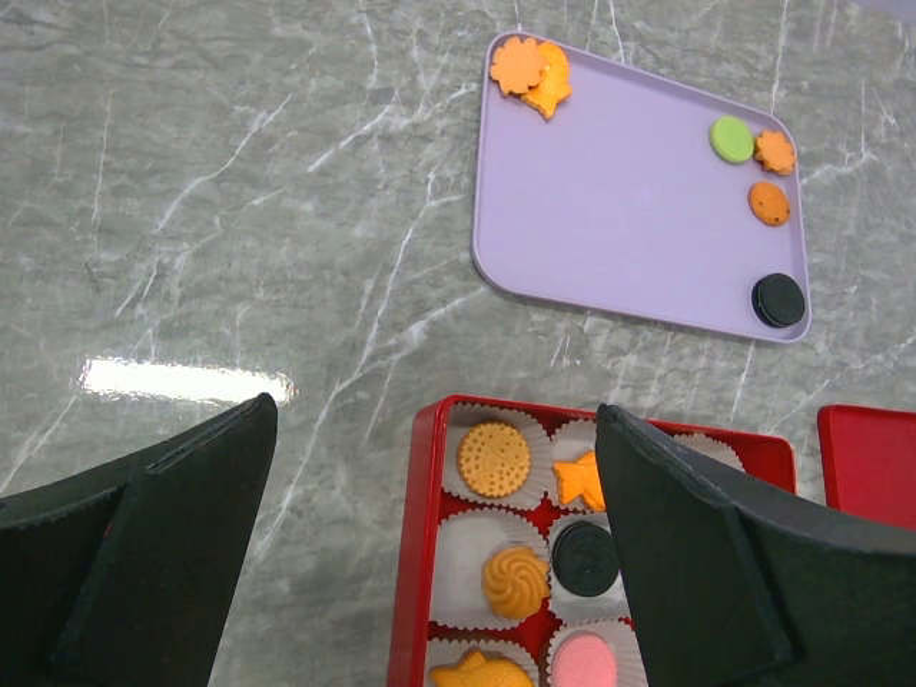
Considering only the image's vertical axis, the way the purple tray @ 608,208 lies from the red box @ 767,457 is up.
To get the black cookie @ 587,568 to the position of the purple tray @ 608,208, move it in camera terms 0.037m to the right, 0.254m up and 0.084m forward.
Left/right direction to push the orange cookie @ 494,457 to the red box @ 767,457: right.
For the orange cookie @ 494,457 versus the purple tray @ 608,208 in the camera frame, the vertical direction is down.
